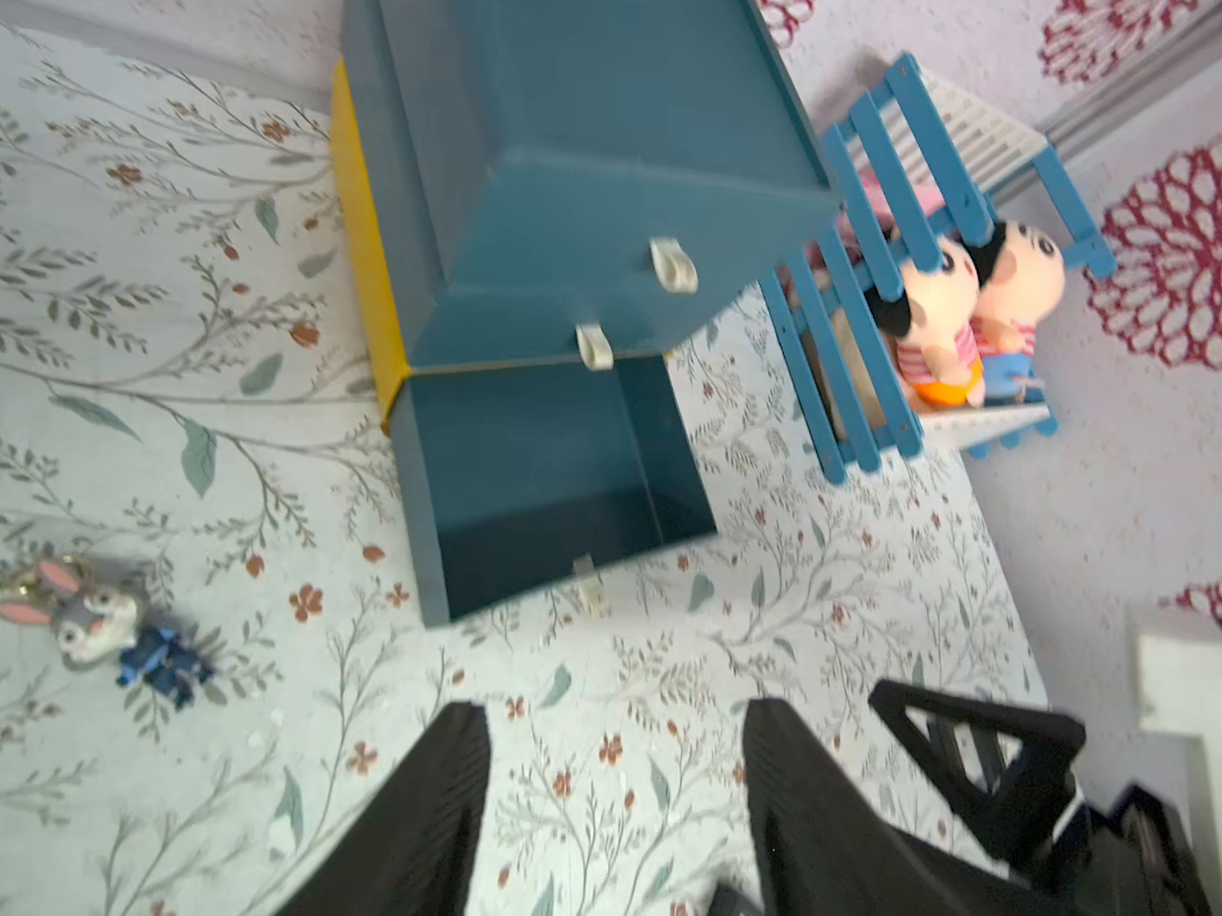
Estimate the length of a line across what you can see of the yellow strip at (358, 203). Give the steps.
Real size ≈ 19.8 cm
Edges: (334, 80), (396, 396)
Apparent size = √((396 − 334)² + (396 − 80)²) = 322 px
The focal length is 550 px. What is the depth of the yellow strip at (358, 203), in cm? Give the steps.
Distance = focal length × real size ÷ apparent size = 550 × 19.8 ÷ 322 = 33.8 cm
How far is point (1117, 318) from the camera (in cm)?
61.4
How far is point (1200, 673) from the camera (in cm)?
16.7
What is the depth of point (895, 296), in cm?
48.8
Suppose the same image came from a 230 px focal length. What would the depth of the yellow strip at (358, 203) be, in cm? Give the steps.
Distance = focal length × real size ÷ apparent size = 230 × 19.8 ÷ 322 = 14.1 cm
